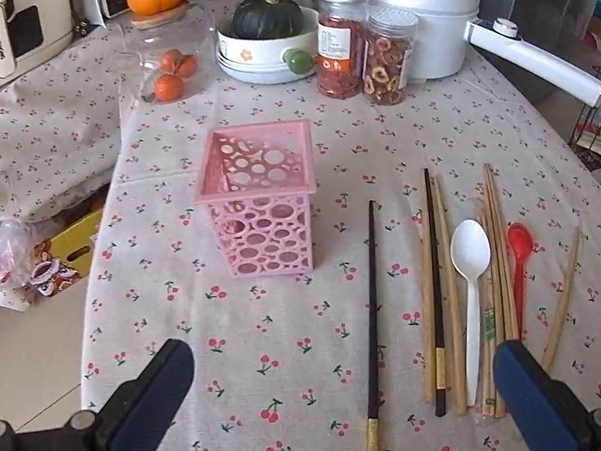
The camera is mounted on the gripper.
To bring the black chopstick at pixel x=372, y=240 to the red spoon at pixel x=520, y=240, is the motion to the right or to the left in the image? right
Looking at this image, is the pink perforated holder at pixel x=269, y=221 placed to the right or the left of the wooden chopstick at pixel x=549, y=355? left
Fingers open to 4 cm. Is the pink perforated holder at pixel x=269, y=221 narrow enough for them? no
